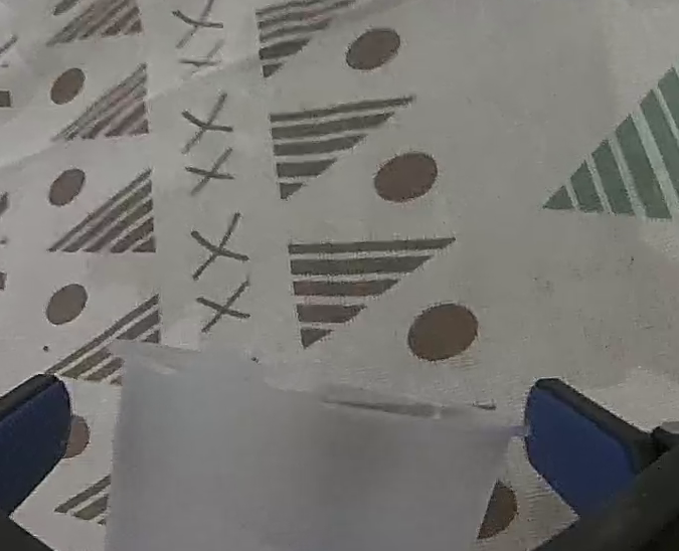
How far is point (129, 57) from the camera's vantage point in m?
0.27

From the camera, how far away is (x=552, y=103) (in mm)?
199

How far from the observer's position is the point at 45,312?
0.809 feet

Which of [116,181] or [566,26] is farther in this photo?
[116,181]

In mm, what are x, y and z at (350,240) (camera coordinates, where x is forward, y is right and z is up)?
(210, 3, 10)

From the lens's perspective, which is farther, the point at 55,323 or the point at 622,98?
the point at 55,323

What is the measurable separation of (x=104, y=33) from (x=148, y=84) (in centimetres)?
3.9

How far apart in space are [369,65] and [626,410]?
0.417 ft

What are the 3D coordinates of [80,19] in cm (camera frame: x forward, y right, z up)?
(28.5, -10.7, 10.5)

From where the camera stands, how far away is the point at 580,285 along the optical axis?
0.596 feet

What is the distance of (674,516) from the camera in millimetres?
73

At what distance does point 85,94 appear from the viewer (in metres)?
0.27

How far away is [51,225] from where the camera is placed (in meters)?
0.26

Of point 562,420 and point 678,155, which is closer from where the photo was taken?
point 562,420

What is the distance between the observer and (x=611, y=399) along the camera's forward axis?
171 mm

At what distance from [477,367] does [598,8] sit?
0.11m

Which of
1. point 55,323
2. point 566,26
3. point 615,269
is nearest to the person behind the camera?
point 615,269

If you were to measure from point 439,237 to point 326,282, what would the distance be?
0.03 m

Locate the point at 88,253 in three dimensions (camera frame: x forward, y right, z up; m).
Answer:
(0.248, -0.086, 0.007)

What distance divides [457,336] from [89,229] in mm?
135

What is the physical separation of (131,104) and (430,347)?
14.5 cm

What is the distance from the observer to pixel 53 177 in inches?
10.44

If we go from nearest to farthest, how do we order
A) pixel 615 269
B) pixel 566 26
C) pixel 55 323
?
pixel 615 269, pixel 566 26, pixel 55 323
